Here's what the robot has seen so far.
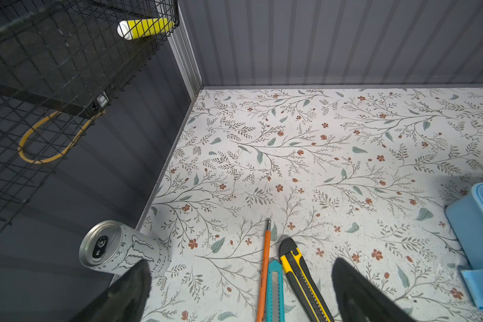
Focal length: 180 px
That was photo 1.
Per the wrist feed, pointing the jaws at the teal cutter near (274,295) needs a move down.
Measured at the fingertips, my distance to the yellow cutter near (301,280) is 10 inches.
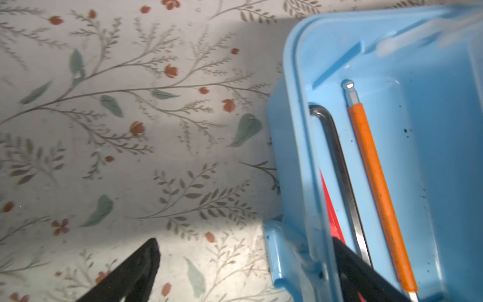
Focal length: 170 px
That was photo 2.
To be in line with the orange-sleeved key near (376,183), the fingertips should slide 5 inches to the right.
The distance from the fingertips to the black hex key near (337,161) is 4 inches.
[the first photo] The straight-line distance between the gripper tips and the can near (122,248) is 8 inches.
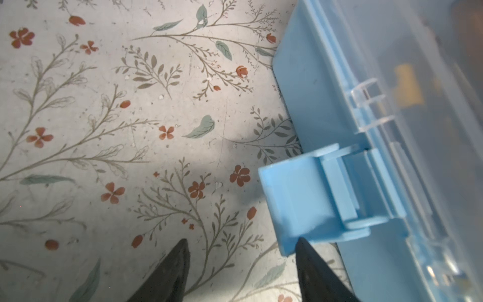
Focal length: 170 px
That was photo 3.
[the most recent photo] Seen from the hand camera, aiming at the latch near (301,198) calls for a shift up.
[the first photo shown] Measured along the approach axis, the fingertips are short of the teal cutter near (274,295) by 5 inches.
